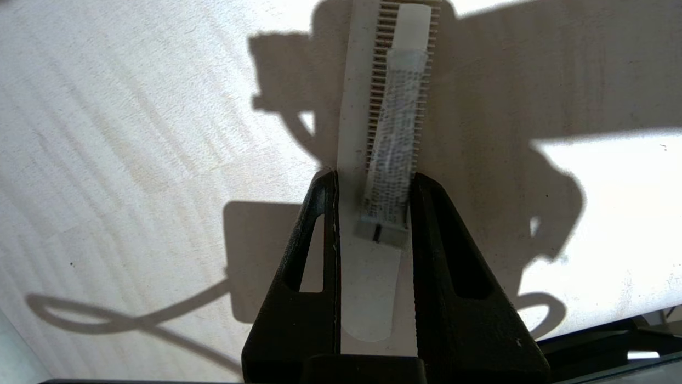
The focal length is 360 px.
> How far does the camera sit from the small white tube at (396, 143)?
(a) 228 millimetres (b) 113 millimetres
b
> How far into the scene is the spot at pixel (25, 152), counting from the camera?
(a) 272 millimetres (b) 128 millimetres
b
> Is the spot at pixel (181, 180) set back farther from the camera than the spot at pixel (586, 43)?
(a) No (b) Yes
b
